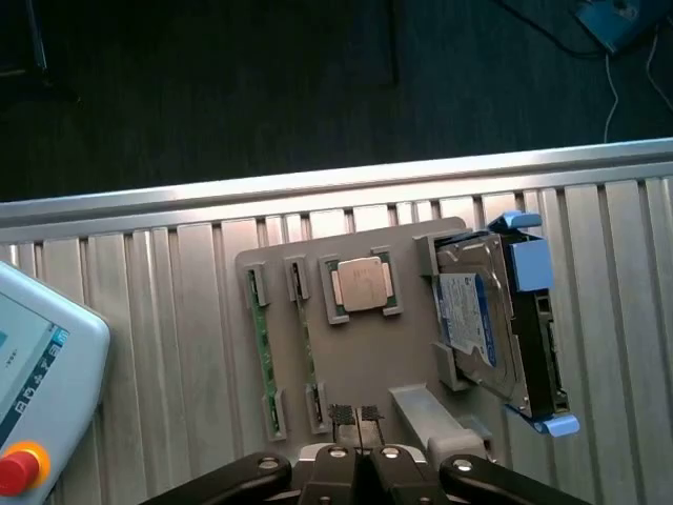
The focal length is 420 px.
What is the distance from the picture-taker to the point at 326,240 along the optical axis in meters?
0.370

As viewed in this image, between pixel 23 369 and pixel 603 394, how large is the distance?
1.650 ft

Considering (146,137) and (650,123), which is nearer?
(146,137)

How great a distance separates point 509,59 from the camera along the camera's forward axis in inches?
51.53

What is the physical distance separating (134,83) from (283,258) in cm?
115.8

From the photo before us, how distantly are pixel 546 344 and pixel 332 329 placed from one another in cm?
18.4

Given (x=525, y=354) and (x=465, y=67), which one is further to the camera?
(x=465, y=67)

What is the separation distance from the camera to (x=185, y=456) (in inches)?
14.24

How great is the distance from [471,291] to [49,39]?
151.6 centimetres

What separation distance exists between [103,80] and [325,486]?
145.9 centimetres

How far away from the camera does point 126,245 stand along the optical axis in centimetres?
37.3

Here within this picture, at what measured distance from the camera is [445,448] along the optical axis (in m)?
0.228

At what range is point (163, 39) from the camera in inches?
49.26

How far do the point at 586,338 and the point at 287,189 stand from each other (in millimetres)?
310

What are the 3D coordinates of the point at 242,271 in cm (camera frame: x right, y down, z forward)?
(-8.2, 1.3, 36.4)

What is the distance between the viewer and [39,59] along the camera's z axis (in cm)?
105.4

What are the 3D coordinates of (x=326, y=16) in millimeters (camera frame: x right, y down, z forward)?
(-29, -752, 1282)

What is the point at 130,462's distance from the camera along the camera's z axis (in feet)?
1.182

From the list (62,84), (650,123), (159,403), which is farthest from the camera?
(650,123)

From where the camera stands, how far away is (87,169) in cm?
120.7

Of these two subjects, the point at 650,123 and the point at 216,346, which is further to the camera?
the point at 650,123

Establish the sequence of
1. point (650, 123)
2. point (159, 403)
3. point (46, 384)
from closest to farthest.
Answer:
point (46, 384), point (159, 403), point (650, 123)

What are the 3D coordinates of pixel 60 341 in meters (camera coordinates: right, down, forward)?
(-0.219, 0.067, 0.326)
